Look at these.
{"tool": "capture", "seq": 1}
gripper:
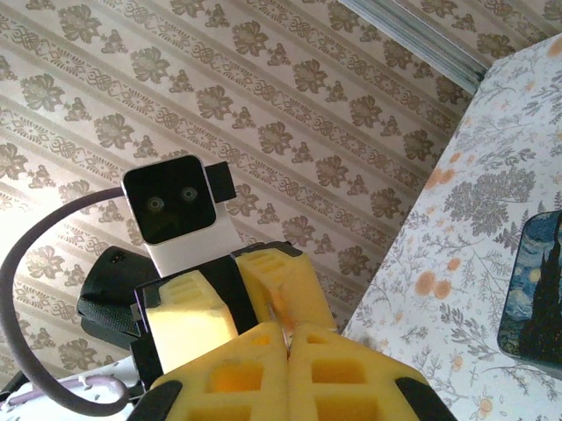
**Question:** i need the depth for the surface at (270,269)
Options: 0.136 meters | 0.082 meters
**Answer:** 0.136 meters

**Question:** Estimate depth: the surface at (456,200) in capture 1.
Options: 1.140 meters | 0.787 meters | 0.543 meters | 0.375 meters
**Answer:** 0.543 meters

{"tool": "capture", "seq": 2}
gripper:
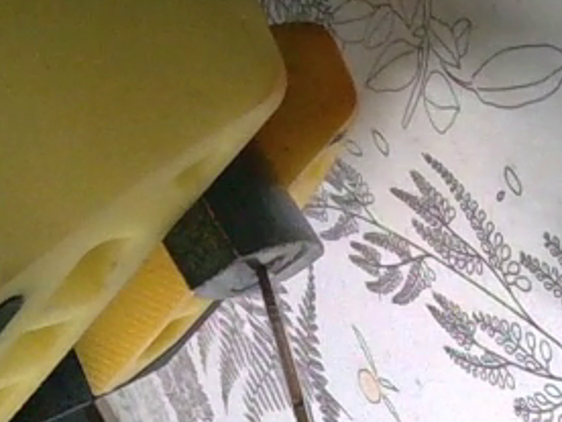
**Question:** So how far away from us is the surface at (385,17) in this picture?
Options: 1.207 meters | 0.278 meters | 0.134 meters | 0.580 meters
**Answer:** 0.134 meters

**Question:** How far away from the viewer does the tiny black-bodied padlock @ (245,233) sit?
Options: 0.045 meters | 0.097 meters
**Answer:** 0.097 meters

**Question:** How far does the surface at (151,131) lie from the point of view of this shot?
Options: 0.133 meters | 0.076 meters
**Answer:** 0.076 meters

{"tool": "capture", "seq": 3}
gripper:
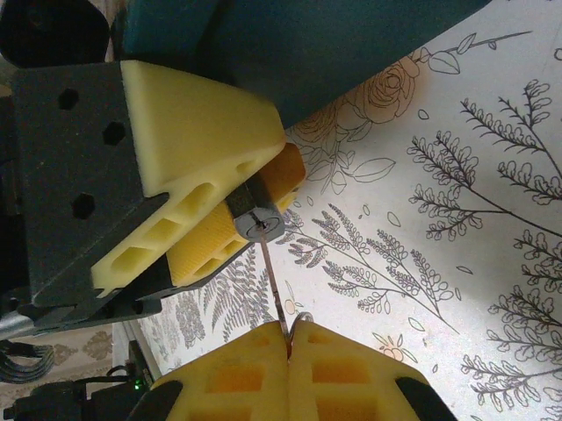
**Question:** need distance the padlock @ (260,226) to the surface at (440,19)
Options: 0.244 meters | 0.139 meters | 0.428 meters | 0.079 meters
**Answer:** 0.079 meters

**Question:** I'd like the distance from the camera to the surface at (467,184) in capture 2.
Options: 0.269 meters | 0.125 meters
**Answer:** 0.125 meters

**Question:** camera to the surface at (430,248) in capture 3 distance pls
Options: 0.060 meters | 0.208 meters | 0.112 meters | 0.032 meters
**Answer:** 0.112 meters

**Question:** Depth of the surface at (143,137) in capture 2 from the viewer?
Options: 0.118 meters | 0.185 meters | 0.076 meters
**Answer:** 0.076 meters

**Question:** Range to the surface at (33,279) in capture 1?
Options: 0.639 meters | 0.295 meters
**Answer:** 0.639 meters

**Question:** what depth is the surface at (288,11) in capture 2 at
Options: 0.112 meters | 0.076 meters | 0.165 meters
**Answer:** 0.165 meters

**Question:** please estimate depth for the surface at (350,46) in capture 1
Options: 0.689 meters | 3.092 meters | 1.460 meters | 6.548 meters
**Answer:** 0.689 meters

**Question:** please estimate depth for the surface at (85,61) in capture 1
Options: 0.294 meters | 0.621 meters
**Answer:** 0.621 meters

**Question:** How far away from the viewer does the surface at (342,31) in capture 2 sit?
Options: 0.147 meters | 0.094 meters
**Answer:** 0.147 meters

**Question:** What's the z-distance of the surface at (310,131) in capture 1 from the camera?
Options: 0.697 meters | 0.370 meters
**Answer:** 0.697 meters

